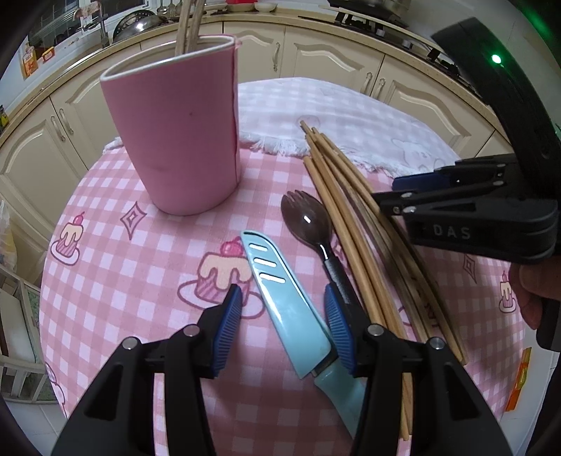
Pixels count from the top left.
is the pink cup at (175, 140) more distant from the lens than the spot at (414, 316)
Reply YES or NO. NO
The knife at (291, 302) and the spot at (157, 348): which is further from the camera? the knife at (291, 302)
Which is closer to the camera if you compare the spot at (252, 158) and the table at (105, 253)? the table at (105, 253)
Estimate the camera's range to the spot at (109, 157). 17.2 centimeters
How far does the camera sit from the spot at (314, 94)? 25.4 centimeters
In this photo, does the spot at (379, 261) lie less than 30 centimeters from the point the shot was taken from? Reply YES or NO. YES
